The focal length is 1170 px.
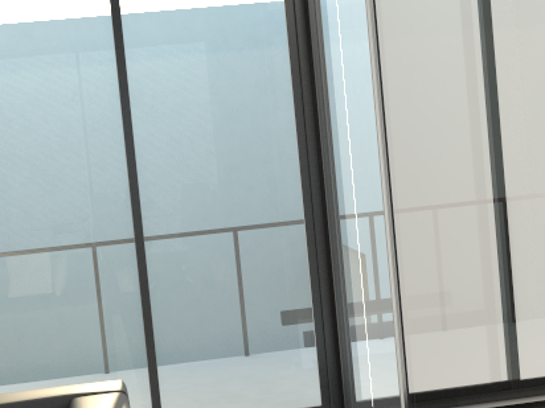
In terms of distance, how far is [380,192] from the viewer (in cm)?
516

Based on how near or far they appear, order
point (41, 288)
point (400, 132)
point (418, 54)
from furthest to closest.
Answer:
point (41, 288) → point (400, 132) → point (418, 54)

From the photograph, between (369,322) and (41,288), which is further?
(41,288)

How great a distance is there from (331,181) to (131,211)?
1065 millimetres

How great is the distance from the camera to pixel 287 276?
20.9ft

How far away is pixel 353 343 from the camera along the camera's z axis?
19.7 ft

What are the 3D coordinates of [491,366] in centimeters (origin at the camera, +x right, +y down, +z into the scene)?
(73, 54, 393)

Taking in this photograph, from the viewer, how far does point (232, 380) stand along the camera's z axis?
6.36 meters

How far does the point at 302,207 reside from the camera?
6.36 meters

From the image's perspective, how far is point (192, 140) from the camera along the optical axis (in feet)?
20.5

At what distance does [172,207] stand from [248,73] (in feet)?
2.71

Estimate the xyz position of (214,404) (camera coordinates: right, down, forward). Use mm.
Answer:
(-312, 1089, 6353)

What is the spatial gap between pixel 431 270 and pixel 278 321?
2021 mm

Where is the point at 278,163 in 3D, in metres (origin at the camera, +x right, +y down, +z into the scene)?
(0.03, -0.22, 6.32)

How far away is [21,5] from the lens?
6.02m

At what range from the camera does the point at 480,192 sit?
384 cm

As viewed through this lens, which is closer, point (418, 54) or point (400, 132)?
point (418, 54)

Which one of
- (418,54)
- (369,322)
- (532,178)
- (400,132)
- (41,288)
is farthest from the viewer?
(41,288)

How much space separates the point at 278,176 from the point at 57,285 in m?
1.31

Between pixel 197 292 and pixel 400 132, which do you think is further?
pixel 197 292

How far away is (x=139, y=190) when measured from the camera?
6.21m

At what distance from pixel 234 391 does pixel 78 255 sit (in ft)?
3.70

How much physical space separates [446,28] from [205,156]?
2.46 m
